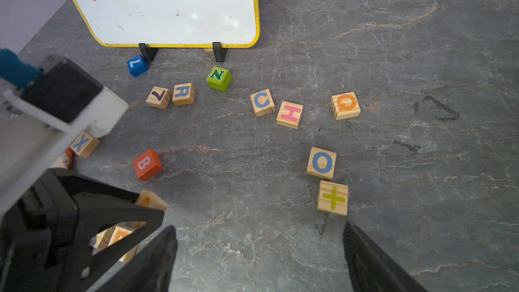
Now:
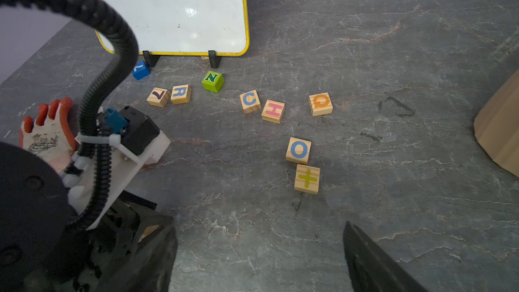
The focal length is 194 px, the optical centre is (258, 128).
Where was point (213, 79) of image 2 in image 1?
[219, 76]
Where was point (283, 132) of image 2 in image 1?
[302, 139]
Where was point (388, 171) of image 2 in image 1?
[429, 188]
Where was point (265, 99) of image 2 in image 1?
[280, 99]
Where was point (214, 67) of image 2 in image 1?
[219, 61]
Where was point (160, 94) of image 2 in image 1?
[160, 94]
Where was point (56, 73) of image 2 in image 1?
hidden
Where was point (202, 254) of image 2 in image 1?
[215, 283]
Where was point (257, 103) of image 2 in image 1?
[271, 105]
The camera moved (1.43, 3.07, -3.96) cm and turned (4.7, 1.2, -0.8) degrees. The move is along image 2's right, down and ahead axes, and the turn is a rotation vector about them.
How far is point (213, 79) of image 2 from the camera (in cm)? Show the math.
Match in image 1: (219, 76)
Lens distortion: small
With the camera's turn undone = (219, 76) rotated by (-4.7, -1.2, 0.8) degrees = (216, 92)
Shift in y = 92 - 79 = 13 px
Pixels from centre = 92 - 128 = -36 px
Depth = (focal length * move down - pixels from centre * move ahead) / shift = (194 * 3.07 - (-36) * (-3.96)) / 13 = (595.58 - 142.56) / 13 = 453.02 / 13 = 34.8 cm
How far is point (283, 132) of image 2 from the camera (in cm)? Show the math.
Match in image 1: (302, 139)
Lens distortion: small
With the camera's turn undone = (302, 139) rotated by (-4.7, -1.2, 0.8) degrees = (298, 156)
Shift in y = 156 - 132 = 24 px
Pixels from centre = 156 - 128 = 28 px
Depth = (focal length * move down - pixels from centre * move ahead) / shift = (194 * 3.07 - 28 * (-3.96)) / 24 = (595.58 - (-110.88)) / 24 = 706.46 / 24 = 29.4 cm
